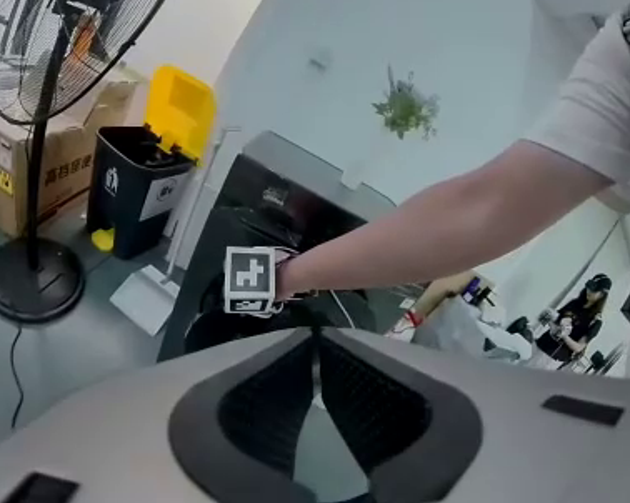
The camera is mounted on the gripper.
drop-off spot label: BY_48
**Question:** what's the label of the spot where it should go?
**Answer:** BY_48

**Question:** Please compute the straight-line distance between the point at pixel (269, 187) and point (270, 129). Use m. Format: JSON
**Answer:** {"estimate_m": 0.745}

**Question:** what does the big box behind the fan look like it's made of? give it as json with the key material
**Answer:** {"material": "cardboard"}

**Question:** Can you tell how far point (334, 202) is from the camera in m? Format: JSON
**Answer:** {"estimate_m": 0.512}

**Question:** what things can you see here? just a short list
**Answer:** fan, cardboard box, trash bin, dustpan, plant, marker cube, people

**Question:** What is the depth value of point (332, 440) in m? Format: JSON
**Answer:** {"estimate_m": 0.996}

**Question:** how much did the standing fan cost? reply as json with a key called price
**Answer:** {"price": "can't tell from the photo"}

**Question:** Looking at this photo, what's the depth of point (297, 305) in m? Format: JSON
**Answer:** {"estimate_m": 0.655}

